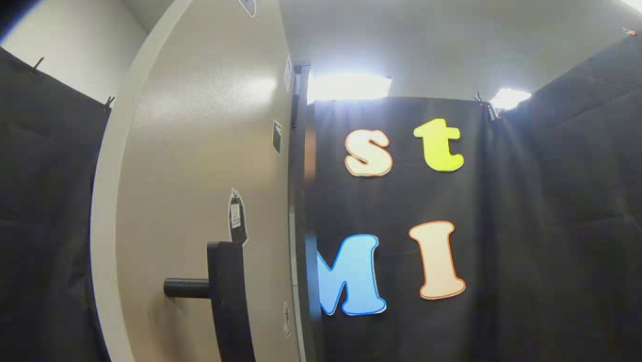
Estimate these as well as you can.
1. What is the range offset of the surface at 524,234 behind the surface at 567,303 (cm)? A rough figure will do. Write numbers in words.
twenty-five centimetres
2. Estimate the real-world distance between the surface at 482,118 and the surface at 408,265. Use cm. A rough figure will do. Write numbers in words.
eighty-seven centimetres
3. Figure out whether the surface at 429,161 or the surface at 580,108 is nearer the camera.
the surface at 580,108
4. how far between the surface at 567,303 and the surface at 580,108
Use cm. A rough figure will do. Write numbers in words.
seventy-two centimetres
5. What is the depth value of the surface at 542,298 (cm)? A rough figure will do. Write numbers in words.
sixty-six centimetres
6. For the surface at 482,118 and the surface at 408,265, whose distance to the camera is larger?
the surface at 482,118
